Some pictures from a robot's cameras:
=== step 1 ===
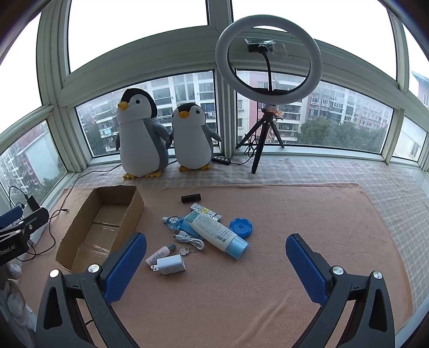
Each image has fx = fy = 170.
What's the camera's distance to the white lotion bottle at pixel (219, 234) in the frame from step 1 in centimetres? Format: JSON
{"answer_cm": 31.2}
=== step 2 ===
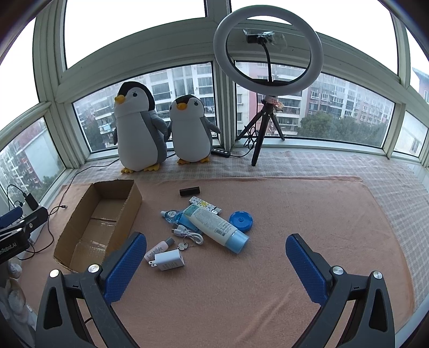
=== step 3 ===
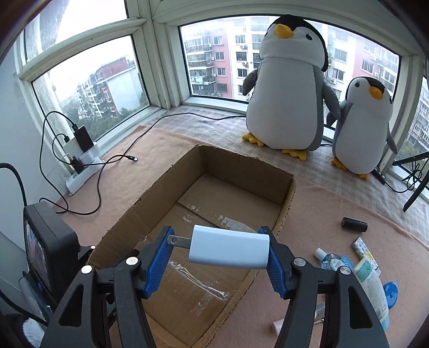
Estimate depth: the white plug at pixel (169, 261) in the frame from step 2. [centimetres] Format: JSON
{"answer_cm": 25.8}
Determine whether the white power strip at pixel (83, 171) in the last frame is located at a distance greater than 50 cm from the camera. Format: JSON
{"answer": false}
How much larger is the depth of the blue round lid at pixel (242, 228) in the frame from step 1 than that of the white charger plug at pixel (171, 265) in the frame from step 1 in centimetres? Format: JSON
{"answer_cm": 8.0}
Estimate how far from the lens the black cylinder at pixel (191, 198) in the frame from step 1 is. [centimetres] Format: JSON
{"answer_cm": 42.7}
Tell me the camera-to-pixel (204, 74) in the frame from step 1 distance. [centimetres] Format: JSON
{"answer_cm": 45.2}
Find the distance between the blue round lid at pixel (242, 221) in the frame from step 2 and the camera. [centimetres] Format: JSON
{"answer_cm": 33.6}
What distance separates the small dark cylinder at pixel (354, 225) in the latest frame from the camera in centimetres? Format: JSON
{"answer_cm": 19.1}
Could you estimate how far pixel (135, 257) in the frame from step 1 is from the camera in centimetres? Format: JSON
{"answer_cm": 8.7}
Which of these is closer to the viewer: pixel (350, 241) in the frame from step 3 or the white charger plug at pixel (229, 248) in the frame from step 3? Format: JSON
{"answer": "white charger plug at pixel (229, 248) in the frame from step 3"}
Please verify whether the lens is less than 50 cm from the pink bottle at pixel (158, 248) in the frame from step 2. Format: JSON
{"answer": true}
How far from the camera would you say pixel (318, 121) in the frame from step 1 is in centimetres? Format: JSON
{"answer_cm": 53.6}
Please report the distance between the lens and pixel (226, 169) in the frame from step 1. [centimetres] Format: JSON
{"answer_cm": 54.0}
